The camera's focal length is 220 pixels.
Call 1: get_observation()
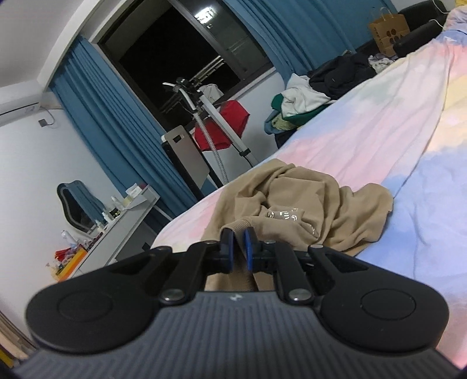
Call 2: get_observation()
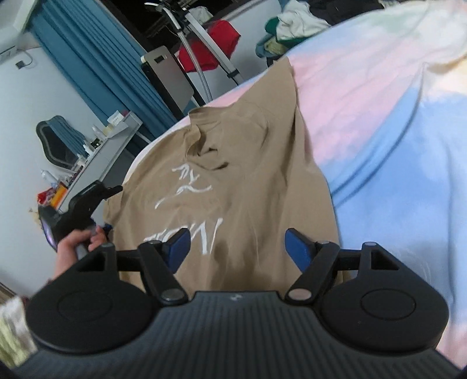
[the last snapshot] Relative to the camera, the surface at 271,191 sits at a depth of 0.21 m.
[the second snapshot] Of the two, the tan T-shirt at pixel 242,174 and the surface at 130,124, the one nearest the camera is the tan T-shirt at pixel 242,174.
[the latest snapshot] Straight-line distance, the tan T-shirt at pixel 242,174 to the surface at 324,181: 0.12 m.
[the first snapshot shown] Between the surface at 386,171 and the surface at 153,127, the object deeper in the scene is the surface at 153,127.
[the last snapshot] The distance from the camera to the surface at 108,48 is 1.30 m.
